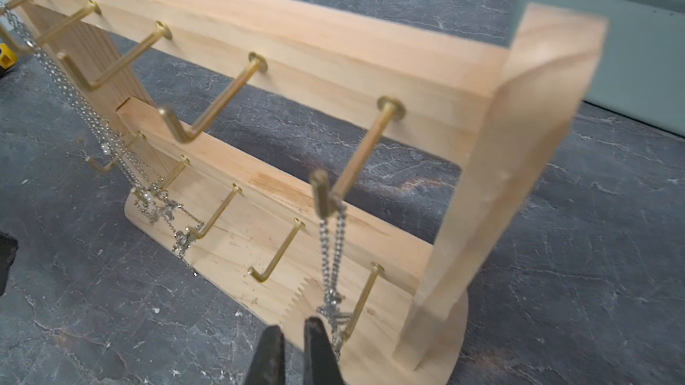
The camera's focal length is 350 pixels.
Compute the left/right, up/down and forward/back components of the move to the gold hook near (258, 65), in the hand frame. I need it in meters. Count right and down and forward as positive. [-0.010, -0.064, 0.036]
